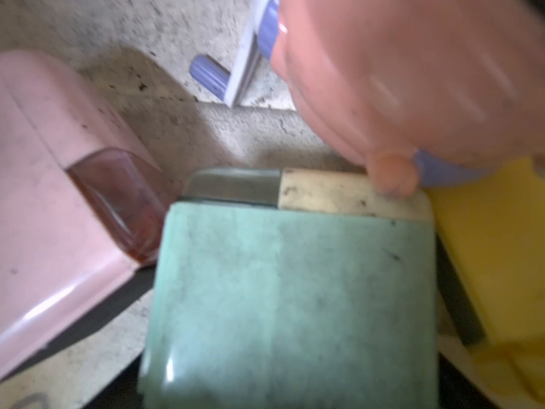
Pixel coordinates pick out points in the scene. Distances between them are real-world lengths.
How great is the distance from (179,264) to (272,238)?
0.087 feet

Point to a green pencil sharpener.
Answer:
(291, 284)

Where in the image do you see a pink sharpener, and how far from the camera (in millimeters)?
(24, 208), 78 millimeters

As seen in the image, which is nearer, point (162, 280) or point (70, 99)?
point (162, 280)

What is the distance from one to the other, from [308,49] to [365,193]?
0.123 ft

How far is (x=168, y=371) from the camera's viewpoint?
0.065m

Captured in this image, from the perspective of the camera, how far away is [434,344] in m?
0.059

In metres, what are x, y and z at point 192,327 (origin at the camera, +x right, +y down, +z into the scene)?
(-0.021, 0.030, 0.067)

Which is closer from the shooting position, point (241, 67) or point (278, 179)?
point (278, 179)

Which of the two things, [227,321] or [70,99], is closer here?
[227,321]

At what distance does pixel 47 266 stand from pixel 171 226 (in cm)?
3.6

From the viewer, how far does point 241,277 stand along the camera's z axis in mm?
67

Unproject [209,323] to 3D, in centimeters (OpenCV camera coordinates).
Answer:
(-1.6, 2.9, 6.6)

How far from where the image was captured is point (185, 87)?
0.122 metres

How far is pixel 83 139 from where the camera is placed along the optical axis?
85mm

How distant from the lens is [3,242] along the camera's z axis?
76 millimetres

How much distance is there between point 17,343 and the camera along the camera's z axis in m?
0.073

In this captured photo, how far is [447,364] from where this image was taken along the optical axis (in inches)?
2.74

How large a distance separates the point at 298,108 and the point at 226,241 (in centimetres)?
4.2
